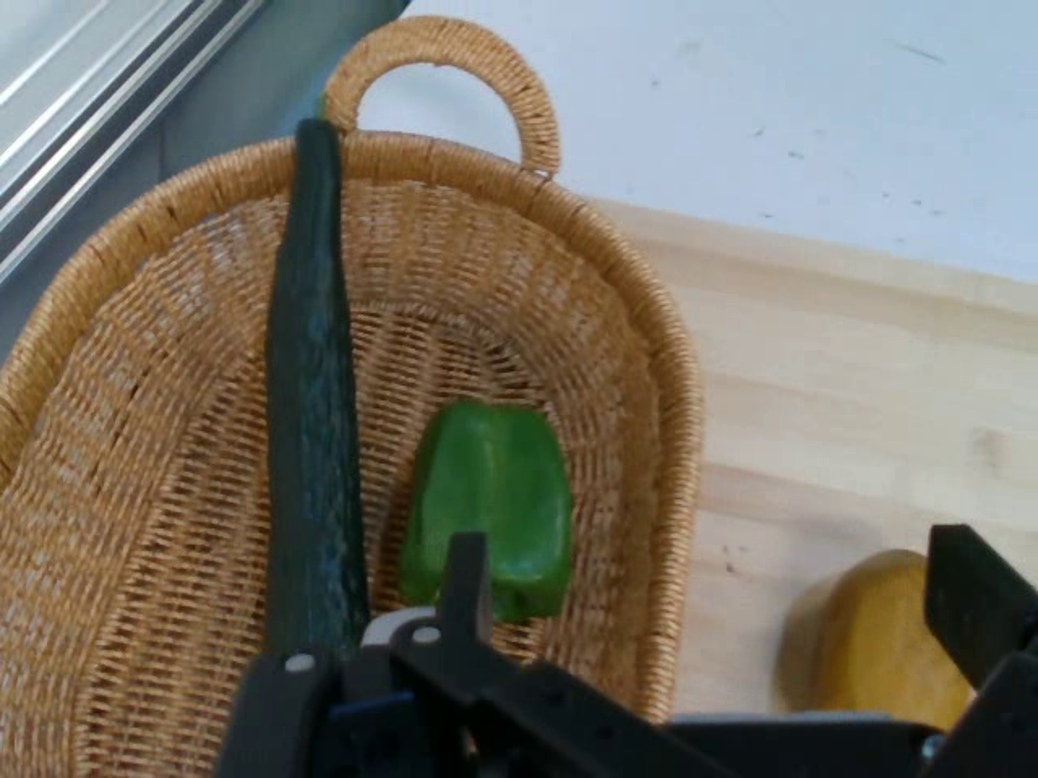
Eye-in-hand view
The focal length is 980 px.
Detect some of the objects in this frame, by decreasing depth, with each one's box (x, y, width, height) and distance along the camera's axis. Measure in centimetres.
wicker basket: [0, 18, 702, 757], 41.3 cm
green bell pepper: [401, 400, 172, 222], 36.8 cm
yellow potato: [783, 551, 190, 178], 36.0 cm
dark green cucumber: [264, 120, 106, 536], 35.1 cm

